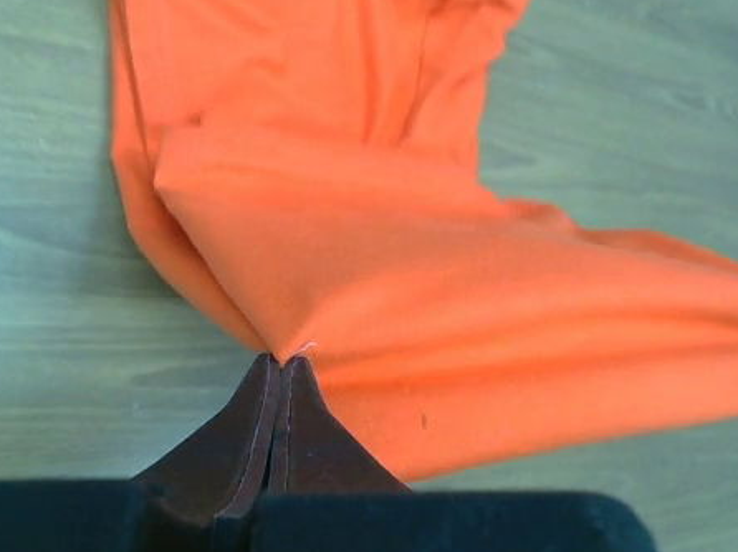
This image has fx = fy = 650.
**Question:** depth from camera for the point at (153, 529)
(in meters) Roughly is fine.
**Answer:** 0.04 meters.

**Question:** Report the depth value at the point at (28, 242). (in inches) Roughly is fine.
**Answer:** 10 inches.

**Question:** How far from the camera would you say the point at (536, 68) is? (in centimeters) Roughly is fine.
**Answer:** 44 centimeters.

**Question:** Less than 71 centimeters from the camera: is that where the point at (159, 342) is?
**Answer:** Yes.

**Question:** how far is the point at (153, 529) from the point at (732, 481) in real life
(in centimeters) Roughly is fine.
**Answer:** 58 centimeters.

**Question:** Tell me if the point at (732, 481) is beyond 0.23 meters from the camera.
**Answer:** Yes.

